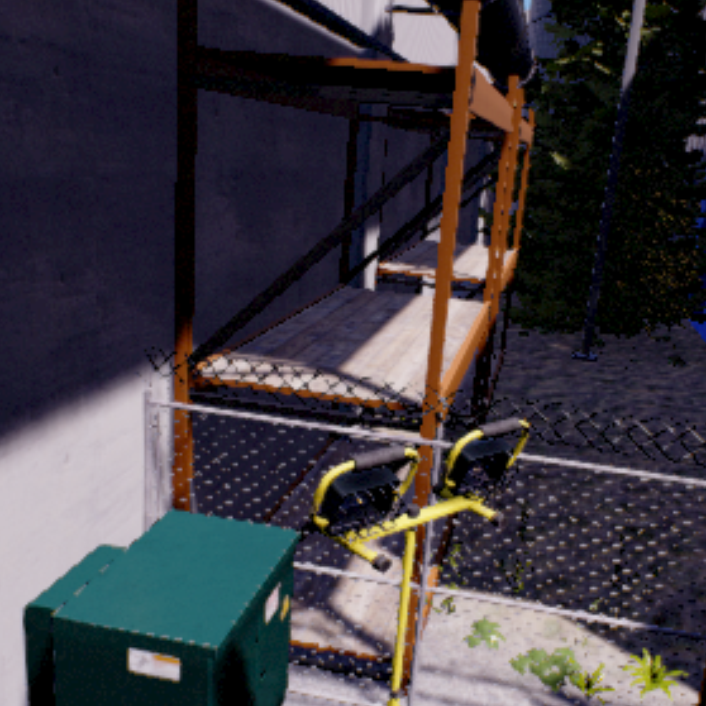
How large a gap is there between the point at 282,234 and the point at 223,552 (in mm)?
3898

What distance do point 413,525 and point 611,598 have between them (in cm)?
475

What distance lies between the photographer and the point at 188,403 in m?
5.98

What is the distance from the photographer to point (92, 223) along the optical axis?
4689mm

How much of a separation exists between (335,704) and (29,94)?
4453 mm

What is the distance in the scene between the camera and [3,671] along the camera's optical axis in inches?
157

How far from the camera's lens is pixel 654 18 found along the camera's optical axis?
56.2 feet

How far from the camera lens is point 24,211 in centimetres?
409

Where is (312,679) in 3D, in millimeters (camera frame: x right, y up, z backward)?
(-277, -2372, -5790)

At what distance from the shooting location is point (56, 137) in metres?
4.28

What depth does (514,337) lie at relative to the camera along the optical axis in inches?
724

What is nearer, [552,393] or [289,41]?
[289,41]

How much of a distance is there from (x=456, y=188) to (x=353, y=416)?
66.7 inches

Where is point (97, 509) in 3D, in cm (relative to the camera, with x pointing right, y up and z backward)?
(-158, -99, -512)

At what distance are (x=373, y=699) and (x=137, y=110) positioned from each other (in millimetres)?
4379

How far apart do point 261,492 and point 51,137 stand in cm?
480

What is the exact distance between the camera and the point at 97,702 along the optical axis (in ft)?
13.5

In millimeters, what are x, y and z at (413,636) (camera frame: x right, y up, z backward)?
(471, -2137, -5974)

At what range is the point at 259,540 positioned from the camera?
494 cm
